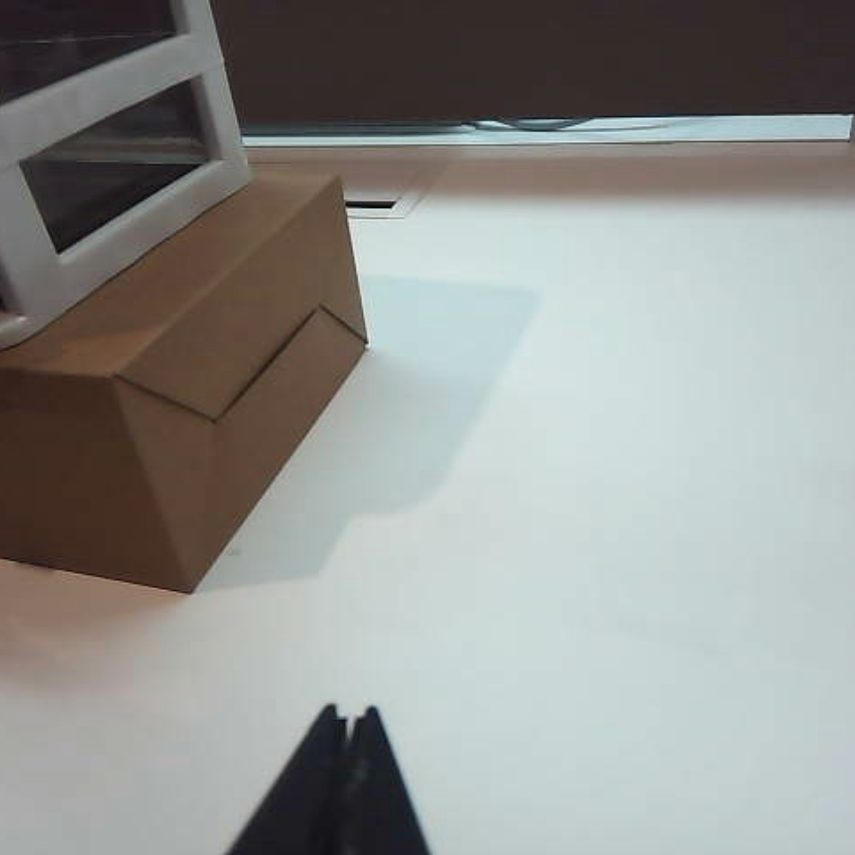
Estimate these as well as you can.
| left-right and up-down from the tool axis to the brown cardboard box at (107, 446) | left by 0.095 m, down by 0.057 m |
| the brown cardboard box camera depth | 0.254 m |
